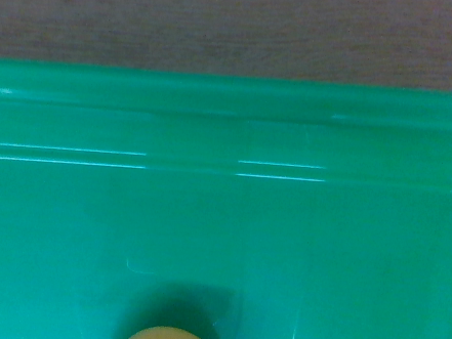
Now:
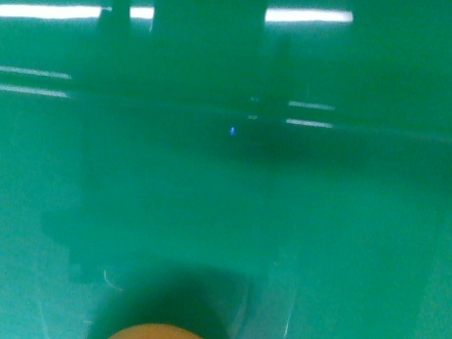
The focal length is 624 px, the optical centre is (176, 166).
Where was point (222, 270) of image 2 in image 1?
[211, 286]
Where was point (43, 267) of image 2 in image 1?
[77, 288]
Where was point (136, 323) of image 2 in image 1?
[148, 328]
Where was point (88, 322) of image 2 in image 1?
[112, 328]
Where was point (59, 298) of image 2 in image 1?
[90, 311]
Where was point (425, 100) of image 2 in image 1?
[356, 155]
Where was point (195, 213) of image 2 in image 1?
[189, 244]
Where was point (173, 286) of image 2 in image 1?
[175, 299]
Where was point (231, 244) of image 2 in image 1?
[217, 266]
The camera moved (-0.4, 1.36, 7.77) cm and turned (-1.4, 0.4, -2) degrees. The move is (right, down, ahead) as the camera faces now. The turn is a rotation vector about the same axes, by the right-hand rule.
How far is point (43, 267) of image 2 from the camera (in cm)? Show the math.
Same point in image 1: (77, 288)
Lens distortion: small
Corrected for the turn = (77, 288) rotated by (1.4, -0.4, 2) degrees = (69, 269)
Shift in x = 69 − 43 = 26 px
Pixels from centre = 69 − 176 = -107 px
Depth = (focal length × move right − pixels from centre × move ahead) / shift = (624 × (-0.4) − (-107) × 7.77) / 26 = (-249.6 − (-831.39)) / 26 = 581.79 / 26 = 22.4 cm
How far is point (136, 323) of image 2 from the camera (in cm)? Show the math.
Same point in image 1: (148, 328)
Lens distortion: small
Corrected for the turn = (148, 328) rotated by (1.4, -0.4, 2) degrees = (138, 311)
Shift in y = 311 − 323 = -12 px
Pixels from centre = 311 − 166 = 145 px
Depth = (focal length × move down − pixels from centre × move ahead) / shift = (624 × 1.36 − 145 × 7.77) / (-12) = (848.64 − 1126.65) / (-12) = -278.01 / (-12) = 23.2 cm
